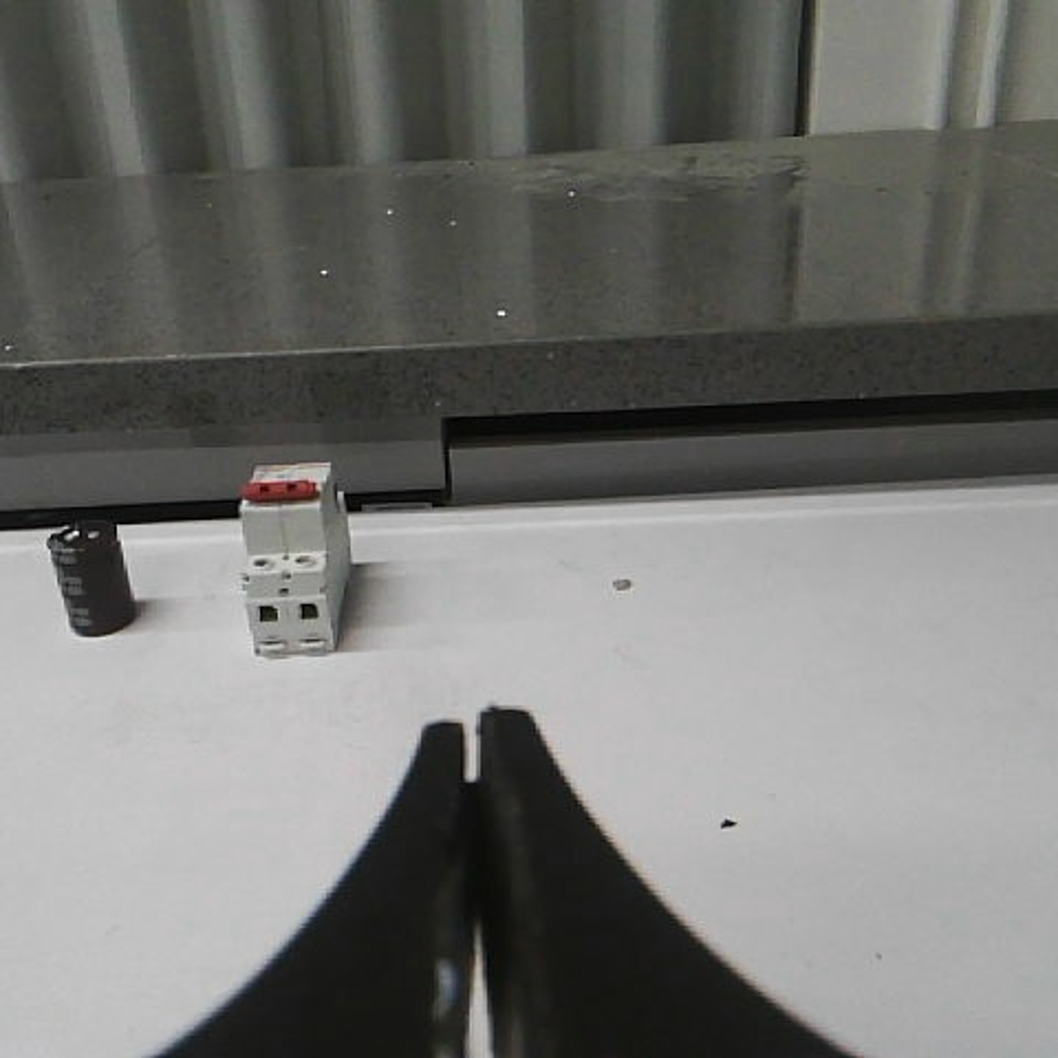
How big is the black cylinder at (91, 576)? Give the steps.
Physical size ≈ 5.1 cm
Edge pixels: (79, 524), (106, 633)
Apparent size = √((106 − 79)² + (633 − 524)²) = 112 px
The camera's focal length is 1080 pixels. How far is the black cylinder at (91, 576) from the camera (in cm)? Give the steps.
Depth = focal length × physical size / apparent size = 1080 × 5.1 / 112 = 49.2 cm
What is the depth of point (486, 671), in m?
0.454
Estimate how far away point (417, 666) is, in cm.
46.1
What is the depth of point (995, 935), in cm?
31.8
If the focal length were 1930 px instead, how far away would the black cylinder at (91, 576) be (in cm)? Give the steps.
Depth = focal length × physical size / apparent size = 1930 × 5.1 / 112 = 87.9 cm
